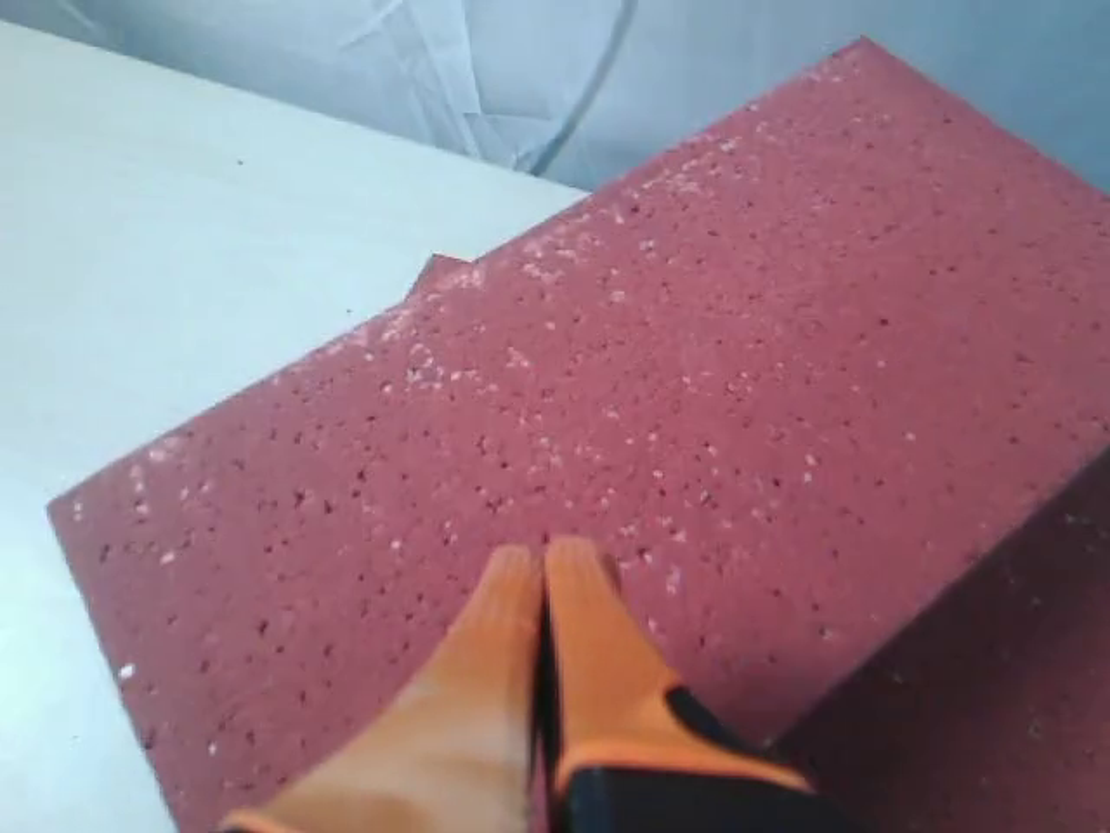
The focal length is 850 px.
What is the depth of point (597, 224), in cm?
20.2
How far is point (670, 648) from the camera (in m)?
0.15
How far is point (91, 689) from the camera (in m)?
0.25
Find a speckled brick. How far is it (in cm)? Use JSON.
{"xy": [791, 368], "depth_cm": 17.9}
